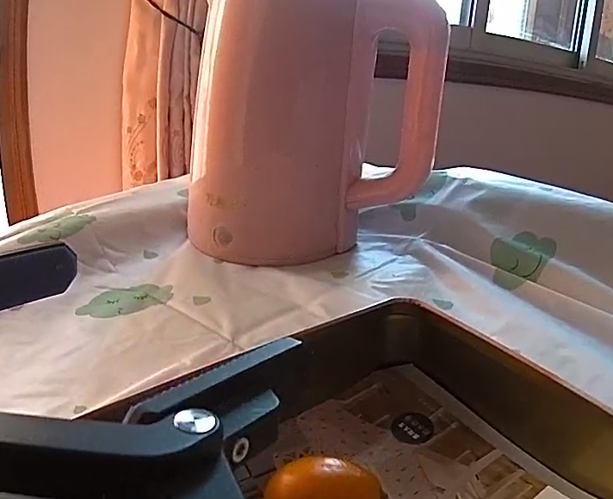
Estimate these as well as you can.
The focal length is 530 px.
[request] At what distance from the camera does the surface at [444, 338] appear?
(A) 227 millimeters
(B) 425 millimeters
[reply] (A)
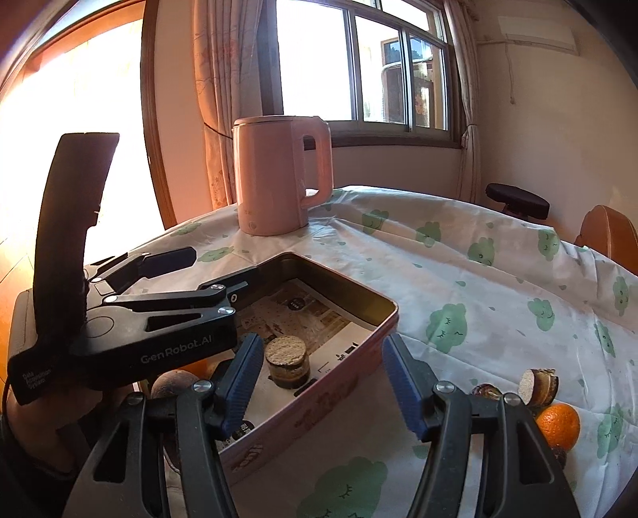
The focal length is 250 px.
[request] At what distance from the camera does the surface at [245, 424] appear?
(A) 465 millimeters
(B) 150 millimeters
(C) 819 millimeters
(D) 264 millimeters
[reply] (B)
